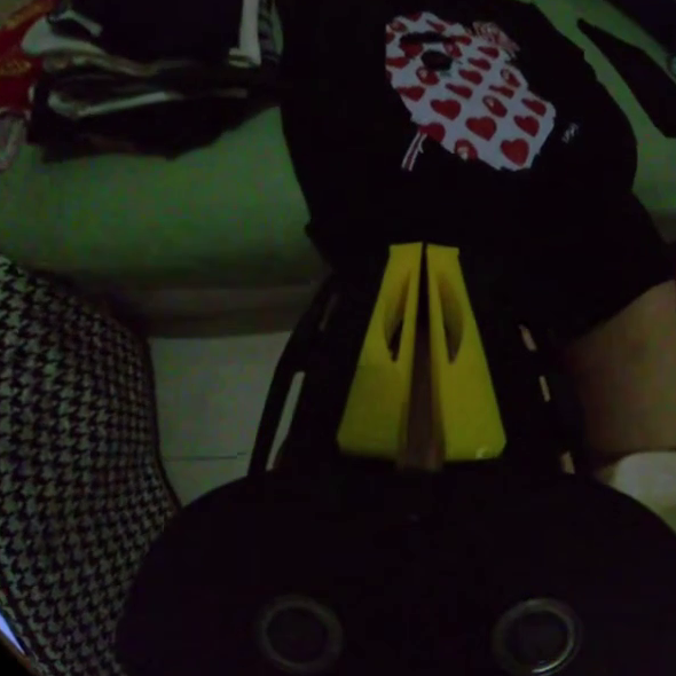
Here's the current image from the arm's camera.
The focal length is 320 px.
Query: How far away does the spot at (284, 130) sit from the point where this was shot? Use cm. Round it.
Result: Looks like 46 centimeters.
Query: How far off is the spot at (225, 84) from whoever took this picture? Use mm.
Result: Looks like 386 millimeters.
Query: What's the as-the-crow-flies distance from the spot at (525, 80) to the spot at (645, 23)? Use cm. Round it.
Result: About 154 centimeters.
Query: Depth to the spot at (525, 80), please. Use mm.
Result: I'd estimate 455 millimeters.
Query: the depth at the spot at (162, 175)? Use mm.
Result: Its depth is about 460 millimeters.
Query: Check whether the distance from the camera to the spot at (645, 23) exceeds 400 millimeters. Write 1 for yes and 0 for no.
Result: 1
